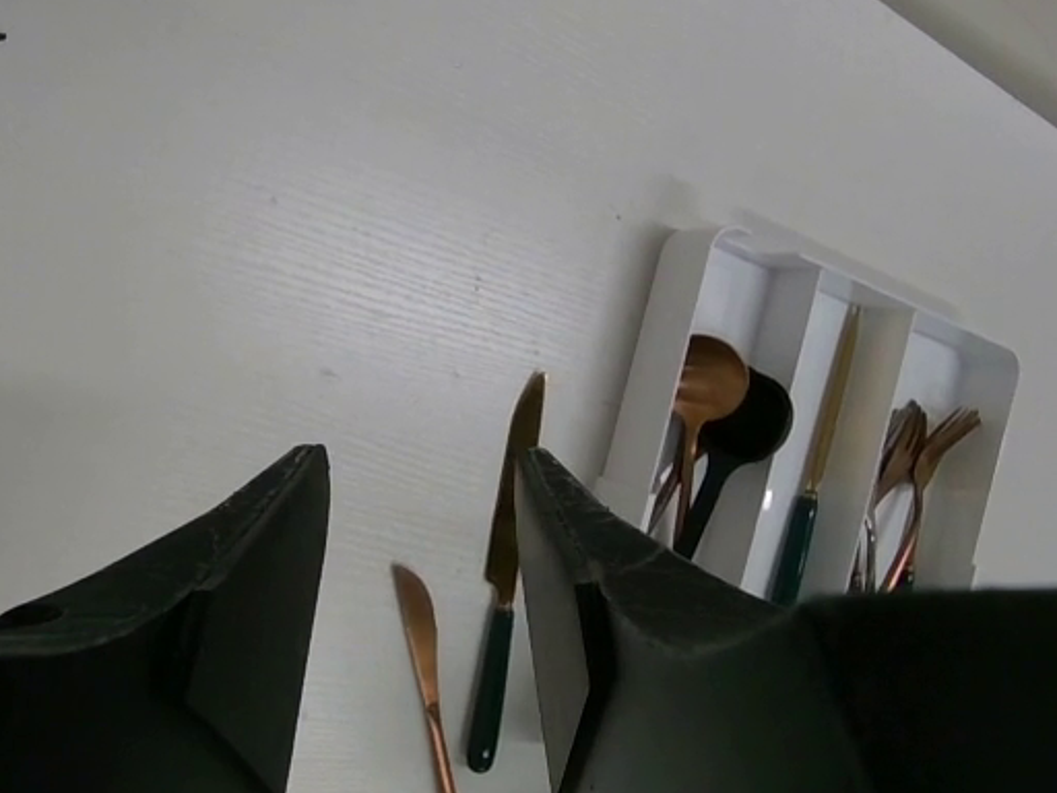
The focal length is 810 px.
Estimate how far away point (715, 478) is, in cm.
41.7
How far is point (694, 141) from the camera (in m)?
0.421
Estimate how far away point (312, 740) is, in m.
0.365
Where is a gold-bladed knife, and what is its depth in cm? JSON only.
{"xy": [527, 420], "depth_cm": 39.5}
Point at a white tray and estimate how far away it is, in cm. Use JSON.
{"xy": [760, 292], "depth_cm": 44.6}
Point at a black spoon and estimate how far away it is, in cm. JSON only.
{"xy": [752, 434], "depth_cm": 40.8}
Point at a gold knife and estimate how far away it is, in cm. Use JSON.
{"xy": [411, 595], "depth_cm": 37.8}
